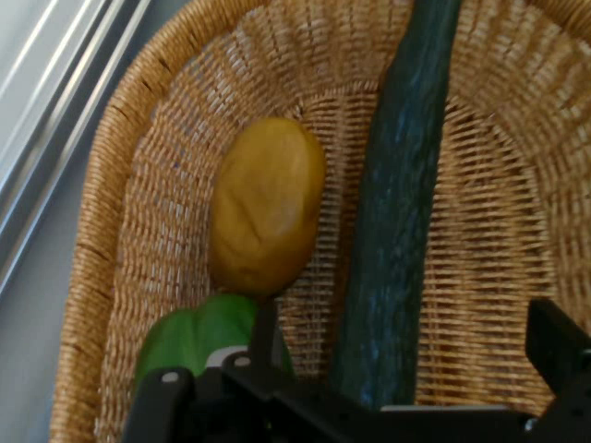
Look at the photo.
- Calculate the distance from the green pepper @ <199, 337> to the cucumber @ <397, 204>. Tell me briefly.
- Close to 10.2 cm.
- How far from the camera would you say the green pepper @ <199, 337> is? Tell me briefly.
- Around 23.4 cm.
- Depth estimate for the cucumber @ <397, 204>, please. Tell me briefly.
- 24.4 cm.
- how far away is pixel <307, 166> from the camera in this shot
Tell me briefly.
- Approximately 26.5 cm.
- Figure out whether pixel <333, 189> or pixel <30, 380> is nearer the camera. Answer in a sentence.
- It looks like pixel <333, 189> is nearer.
